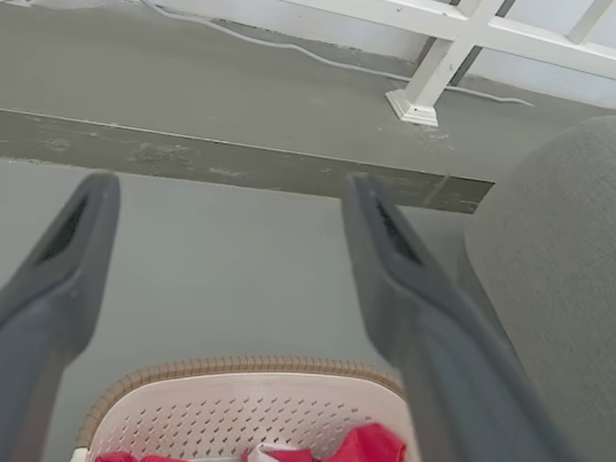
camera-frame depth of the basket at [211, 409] 45.7cm.
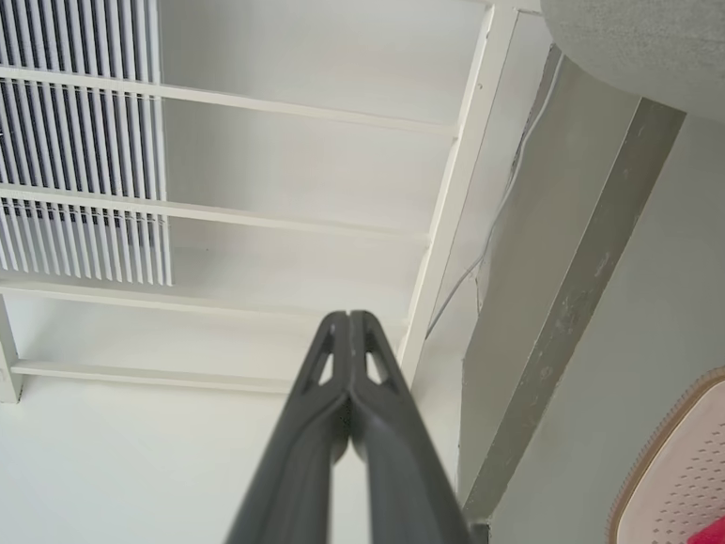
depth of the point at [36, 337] 94.4cm.
